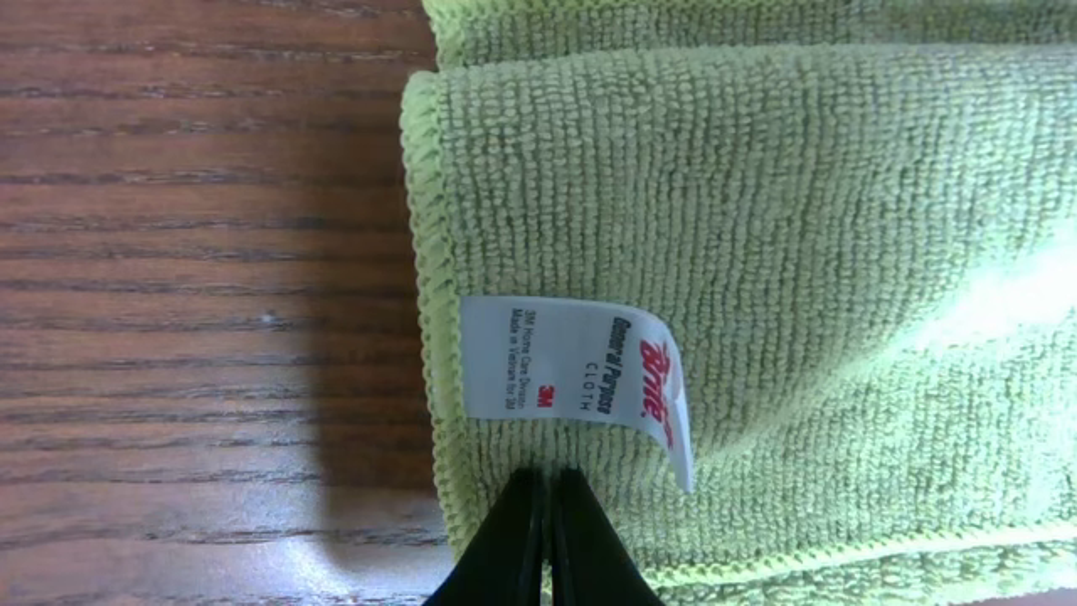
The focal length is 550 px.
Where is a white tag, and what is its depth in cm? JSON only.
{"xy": [569, 359], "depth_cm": 8.3}
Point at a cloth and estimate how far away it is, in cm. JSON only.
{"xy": [776, 170], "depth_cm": 7.8}
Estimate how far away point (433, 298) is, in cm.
8.1
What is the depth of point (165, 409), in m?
0.090
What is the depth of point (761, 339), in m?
0.084
